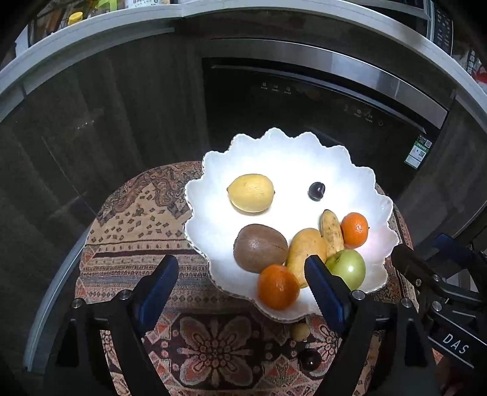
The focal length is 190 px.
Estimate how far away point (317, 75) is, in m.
0.292
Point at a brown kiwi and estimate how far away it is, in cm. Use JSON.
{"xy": [259, 246], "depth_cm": 19.3}
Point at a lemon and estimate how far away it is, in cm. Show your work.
Location: (251, 193)
Edges: (228, 193), (274, 193)
Size in the image = 274 - 228 = 46 px
True size ≈ 6.2 cm
Distance = focal length * true size / size in the image = 190 * 6.2 / 46 = 25.6 cm
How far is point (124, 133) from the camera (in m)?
0.330
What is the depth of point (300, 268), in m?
0.191
